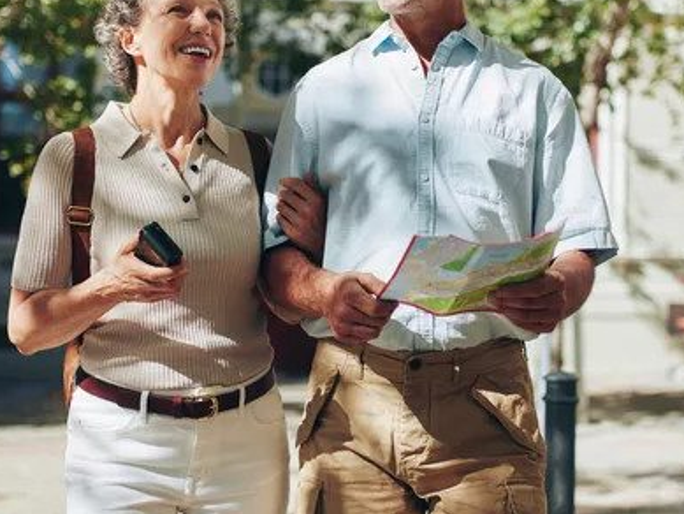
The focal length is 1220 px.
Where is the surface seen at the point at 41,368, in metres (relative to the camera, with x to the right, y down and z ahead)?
(-4.50, 1.67, 18.58)

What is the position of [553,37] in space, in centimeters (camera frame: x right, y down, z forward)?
(205, -213, 1173)

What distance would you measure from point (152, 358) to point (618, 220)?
17.7 metres

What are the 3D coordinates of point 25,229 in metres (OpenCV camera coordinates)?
(-0.69, -0.06, 2.70)

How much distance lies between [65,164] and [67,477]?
0.68 m

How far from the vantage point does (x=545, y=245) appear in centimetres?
223

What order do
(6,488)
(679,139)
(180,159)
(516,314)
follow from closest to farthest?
1. (516,314)
2. (180,159)
3. (6,488)
4. (679,139)

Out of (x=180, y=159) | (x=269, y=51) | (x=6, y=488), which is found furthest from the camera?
(x=269, y=51)

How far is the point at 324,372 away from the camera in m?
2.68

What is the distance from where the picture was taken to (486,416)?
8.44ft

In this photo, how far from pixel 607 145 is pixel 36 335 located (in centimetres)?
1790

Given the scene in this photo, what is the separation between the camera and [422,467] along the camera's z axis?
2.55m

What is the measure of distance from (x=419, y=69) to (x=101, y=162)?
29.0 inches

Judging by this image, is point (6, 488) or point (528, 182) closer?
point (528, 182)

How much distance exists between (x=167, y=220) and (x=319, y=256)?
13.5 inches

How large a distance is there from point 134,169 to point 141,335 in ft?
1.21

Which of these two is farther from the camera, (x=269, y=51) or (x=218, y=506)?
(x=269, y=51)

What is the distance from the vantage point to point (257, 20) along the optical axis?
14545 mm

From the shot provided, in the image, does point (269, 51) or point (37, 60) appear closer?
point (37, 60)

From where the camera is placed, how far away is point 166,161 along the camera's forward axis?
2.75m

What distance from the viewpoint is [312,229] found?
269cm

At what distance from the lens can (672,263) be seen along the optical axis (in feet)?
64.2

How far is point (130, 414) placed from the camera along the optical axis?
8.66ft
